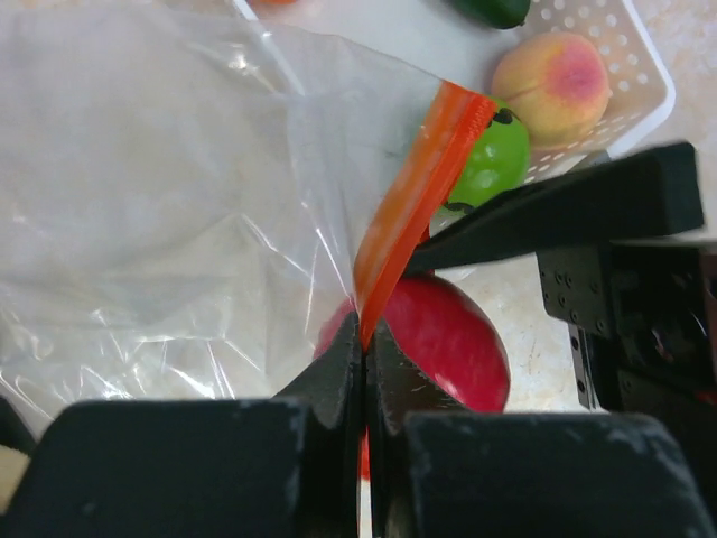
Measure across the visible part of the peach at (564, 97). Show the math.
Real span ≈ 7.6 cm
Opposite edges: (523, 43), (589, 130)
Span in pixels = √((589 − 523)² + (130 − 43)²) = 109 px
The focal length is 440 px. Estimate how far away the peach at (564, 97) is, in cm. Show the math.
Depth = focal length × real span / span in pixels = 440 × 7.6 / 109 = 30.7 cm
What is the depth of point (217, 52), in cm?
31.3
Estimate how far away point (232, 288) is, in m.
0.335
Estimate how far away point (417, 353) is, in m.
0.154
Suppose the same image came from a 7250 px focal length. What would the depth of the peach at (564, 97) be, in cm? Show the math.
Depth = focal length × real span / span in pixels = 7250 × 7.6 / 109 = 505.5 cm
